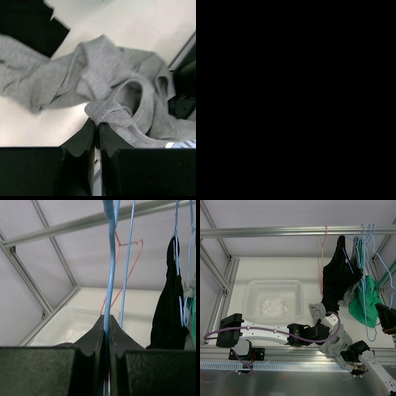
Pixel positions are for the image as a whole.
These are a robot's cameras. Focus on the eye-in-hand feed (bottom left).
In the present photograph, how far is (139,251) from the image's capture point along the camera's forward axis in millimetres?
833

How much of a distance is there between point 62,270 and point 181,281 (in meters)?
0.978

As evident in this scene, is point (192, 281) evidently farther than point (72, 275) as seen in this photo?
No

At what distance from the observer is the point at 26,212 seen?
91.4 centimetres

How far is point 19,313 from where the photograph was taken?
960 mm

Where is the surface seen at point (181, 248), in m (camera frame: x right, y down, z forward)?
(0.387, -0.232, 0.714)

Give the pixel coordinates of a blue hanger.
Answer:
(111, 273)

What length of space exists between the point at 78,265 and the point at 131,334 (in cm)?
65.4

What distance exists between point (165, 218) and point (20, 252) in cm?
77.4

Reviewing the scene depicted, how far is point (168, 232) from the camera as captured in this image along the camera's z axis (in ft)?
2.300

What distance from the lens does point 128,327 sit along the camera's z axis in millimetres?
754

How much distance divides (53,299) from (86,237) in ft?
1.567

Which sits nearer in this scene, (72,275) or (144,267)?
(144,267)

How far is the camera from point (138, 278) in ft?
3.097

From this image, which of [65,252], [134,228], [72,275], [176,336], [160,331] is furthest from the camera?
[72,275]

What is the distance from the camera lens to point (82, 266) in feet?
3.695

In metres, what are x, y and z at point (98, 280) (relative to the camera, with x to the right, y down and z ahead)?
(0.003, -0.125, 1.127)

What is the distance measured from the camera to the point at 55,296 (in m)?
1.148
